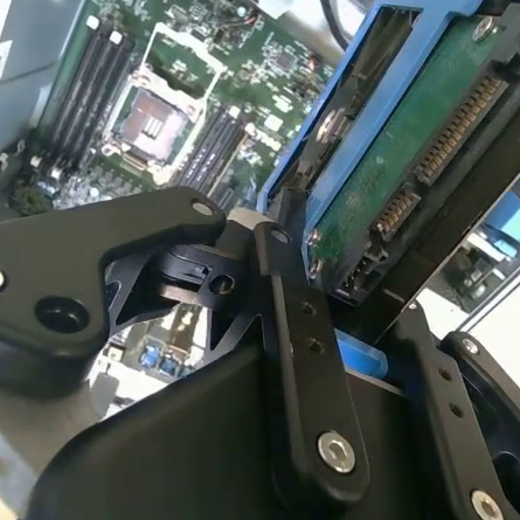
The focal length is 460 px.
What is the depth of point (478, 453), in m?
0.08
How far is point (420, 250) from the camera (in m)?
0.10
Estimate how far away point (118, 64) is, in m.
0.41
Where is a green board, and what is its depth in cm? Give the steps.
Pixel: (452, 67)
Edge pixels: (323, 261), (472, 39)
Size in the image = √((472 - 323)² + (261 - 39)²) = 267 px
True size ≈ 6.0 cm
Depth = focal length × true size / size in the image = 460 × 6.0 / 267 = 10.3 cm
